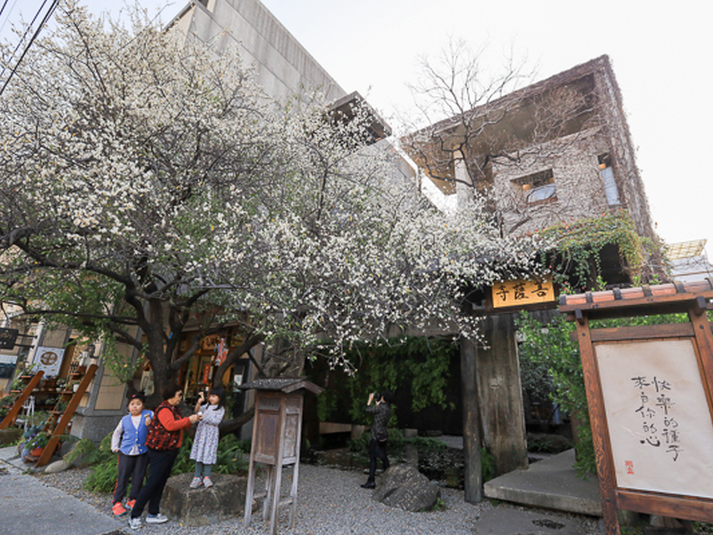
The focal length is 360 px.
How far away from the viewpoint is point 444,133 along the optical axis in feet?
49.1

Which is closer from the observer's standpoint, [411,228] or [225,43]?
[411,228]

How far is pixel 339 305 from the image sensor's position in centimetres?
897

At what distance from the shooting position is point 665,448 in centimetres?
377

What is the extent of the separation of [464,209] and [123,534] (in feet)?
38.1

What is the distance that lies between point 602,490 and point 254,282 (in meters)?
6.29

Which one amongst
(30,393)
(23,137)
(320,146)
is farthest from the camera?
(30,393)

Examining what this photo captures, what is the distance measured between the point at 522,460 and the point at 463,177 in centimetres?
1102

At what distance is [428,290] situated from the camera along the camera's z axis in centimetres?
816

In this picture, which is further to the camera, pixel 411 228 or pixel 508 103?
pixel 508 103

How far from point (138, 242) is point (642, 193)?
15.7 m

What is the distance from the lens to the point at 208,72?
10024 millimetres

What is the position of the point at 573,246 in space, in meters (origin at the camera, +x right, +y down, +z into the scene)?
(4.42, -0.42, 7.17)

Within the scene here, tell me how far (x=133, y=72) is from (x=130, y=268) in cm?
476

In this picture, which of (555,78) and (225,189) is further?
(555,78)

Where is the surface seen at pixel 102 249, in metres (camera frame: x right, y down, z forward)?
(-5.28, -0.38, 7.70)

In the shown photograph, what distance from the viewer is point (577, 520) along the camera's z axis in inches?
246

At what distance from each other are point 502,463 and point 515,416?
3.86 ft

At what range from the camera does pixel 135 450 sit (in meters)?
6.08

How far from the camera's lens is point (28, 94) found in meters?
8.37

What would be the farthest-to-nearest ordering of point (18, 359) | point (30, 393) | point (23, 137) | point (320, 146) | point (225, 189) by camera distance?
point (18, 359) > point (30, 393) > point (320, 146) > point (225, 189) > point (23, 137)

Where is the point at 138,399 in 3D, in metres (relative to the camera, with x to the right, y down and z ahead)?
(-3.73, 2.27, 6.33)

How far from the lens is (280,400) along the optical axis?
615cm
